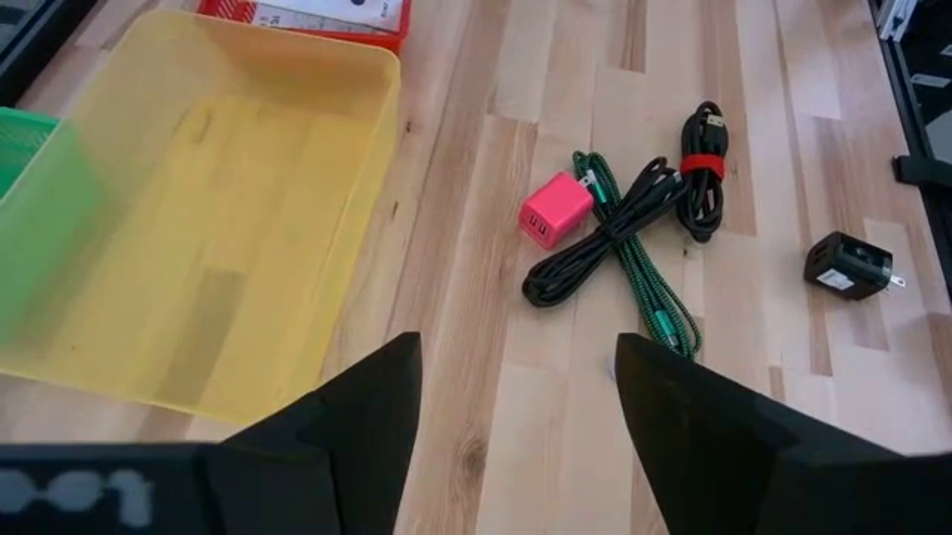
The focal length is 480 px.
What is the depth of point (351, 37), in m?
0.346
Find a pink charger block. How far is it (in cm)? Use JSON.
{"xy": [554, 210], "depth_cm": 32.5}
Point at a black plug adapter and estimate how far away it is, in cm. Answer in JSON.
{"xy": [848, 265], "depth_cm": 32.5}
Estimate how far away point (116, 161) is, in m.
0.328
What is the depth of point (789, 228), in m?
0.372
